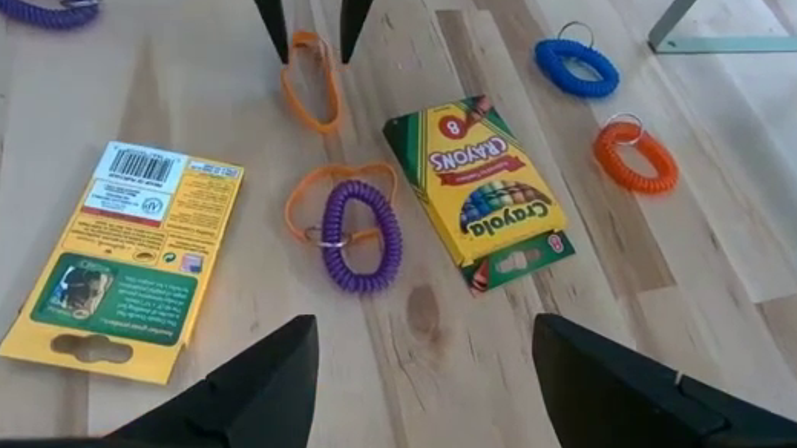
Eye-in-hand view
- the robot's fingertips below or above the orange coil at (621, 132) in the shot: Below.
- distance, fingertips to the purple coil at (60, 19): 12 inches.
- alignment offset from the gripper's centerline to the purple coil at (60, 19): Left 8 inches and up 3 inches.
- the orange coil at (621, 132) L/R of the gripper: Right.
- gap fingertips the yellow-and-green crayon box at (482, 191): 7 inches.
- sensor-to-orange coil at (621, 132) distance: 13 inches.
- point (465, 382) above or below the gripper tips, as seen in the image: Below.
